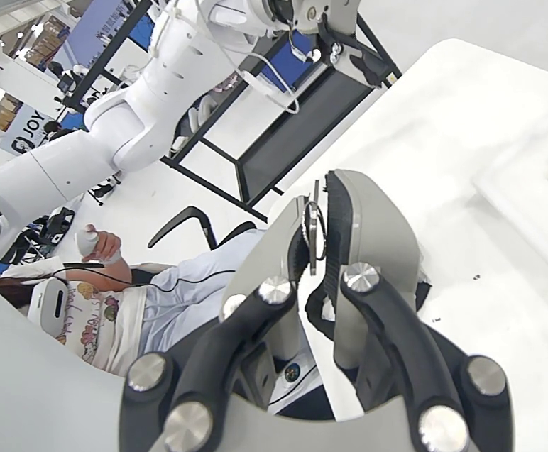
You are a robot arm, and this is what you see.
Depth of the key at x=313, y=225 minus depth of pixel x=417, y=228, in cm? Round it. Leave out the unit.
-42
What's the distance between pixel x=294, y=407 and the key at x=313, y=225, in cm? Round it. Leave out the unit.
90
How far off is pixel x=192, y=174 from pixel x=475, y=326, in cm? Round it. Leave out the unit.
110
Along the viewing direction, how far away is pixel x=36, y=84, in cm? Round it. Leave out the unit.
522
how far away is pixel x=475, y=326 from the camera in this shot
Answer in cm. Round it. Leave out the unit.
41
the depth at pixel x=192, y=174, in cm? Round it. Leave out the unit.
130
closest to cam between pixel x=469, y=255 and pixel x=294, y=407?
pixel x=469, y=255
